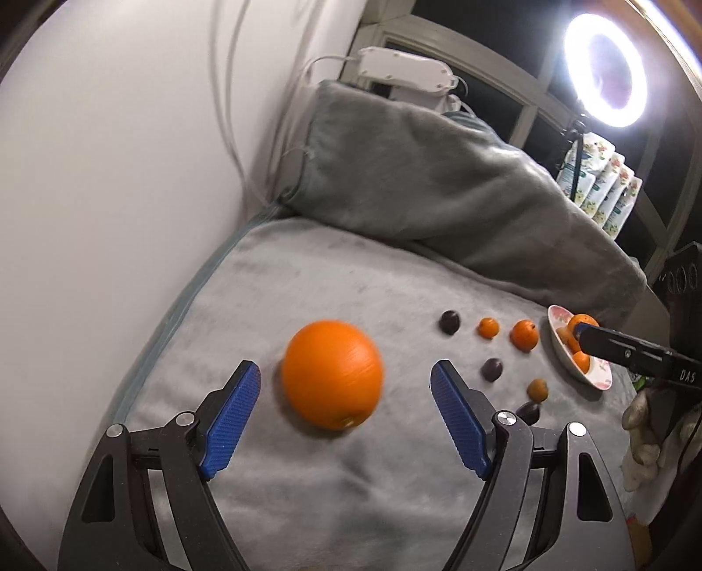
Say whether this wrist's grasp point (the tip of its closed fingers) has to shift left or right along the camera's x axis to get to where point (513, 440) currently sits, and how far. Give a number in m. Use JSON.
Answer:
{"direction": "right", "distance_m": 0.050}

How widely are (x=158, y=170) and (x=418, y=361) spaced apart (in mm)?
258

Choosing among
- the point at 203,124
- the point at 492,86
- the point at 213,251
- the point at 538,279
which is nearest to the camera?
the point at 203,124

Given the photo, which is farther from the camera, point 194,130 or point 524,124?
point 524,124

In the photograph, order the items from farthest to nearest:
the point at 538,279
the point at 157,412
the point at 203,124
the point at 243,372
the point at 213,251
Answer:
the point at 538,279 → the point at 213,251 → the point at 203,124 → the point at 157,412 → the point at 243,372

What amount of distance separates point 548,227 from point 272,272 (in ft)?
1.34

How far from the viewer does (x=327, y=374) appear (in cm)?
14.2

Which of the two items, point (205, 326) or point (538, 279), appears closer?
point (205, 326)

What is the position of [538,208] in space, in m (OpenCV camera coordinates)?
(0.298, -0.129, 0.324)

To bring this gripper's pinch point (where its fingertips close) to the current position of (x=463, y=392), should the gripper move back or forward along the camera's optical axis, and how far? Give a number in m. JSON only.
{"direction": "back", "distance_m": 0.043}

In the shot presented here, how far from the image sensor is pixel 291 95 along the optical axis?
0.28m

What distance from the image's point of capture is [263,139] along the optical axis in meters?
0.29

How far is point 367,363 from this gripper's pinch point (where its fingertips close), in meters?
0.03

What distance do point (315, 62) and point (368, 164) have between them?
199mm

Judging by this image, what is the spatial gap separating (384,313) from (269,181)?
0.25 meters

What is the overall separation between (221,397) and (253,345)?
11.7cm

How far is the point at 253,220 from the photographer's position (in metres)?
0.32

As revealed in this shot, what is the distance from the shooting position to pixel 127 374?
0.14 m

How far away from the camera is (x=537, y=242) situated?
1.142 feet

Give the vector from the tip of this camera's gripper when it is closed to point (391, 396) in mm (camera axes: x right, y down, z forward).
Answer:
(36, 48, 68)

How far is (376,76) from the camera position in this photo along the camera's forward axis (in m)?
0.28

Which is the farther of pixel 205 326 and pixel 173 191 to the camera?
pixel 205 326

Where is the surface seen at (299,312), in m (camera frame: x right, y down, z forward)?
(-0.042, 0.019, 0.239)

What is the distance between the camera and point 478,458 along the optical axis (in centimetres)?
6.3

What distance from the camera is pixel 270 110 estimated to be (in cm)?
26.6

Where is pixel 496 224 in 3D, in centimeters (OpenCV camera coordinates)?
(22.9, -10.2, 35.3)

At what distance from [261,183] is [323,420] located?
0.31 metres
